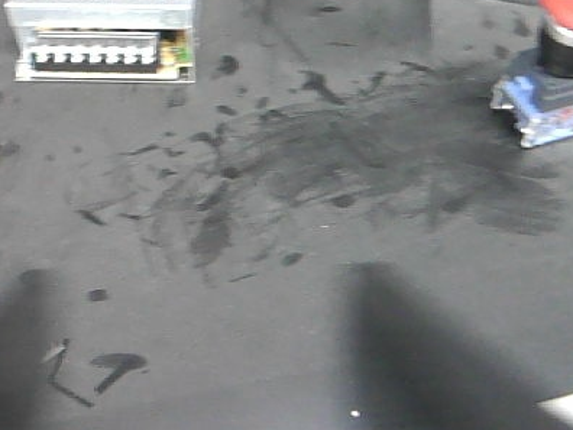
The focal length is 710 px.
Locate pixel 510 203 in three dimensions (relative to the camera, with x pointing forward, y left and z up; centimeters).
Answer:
(33.8, -9.9, 0.6)

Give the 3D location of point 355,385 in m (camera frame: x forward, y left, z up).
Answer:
(0.284, -0.025, -0.063)

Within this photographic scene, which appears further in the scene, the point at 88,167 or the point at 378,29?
the point at 378,29

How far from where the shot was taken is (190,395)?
27.8 centimetres

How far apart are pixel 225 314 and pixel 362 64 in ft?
0.542

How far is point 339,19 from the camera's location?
1.344ft

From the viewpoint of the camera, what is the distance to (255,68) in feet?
1.256

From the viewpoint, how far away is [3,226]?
317mm

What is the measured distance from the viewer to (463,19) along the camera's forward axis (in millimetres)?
412

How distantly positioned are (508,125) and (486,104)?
0.016m

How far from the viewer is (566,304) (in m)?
0.309

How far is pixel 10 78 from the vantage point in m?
0.372

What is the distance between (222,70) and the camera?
1.251 feet

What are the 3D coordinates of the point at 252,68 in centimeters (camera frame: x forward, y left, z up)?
(38.3, 1.8, 7.9)

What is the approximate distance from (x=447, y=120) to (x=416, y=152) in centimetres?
2.8

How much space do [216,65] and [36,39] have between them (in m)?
0.097

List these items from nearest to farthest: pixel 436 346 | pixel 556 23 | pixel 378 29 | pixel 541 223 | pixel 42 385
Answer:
pixel 436 346 → pixel 42 385 → pixel 556 23 → pixel 541 223 → pixel 378 29

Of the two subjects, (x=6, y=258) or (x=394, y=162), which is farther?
(x=394, y=162)

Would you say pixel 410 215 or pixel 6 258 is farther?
pixel 410 215

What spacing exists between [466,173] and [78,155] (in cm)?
18.5

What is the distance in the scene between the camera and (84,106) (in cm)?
36.2

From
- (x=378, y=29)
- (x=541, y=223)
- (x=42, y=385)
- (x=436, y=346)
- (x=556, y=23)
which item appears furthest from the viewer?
(x=378, y=29)

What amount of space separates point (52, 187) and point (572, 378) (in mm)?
235
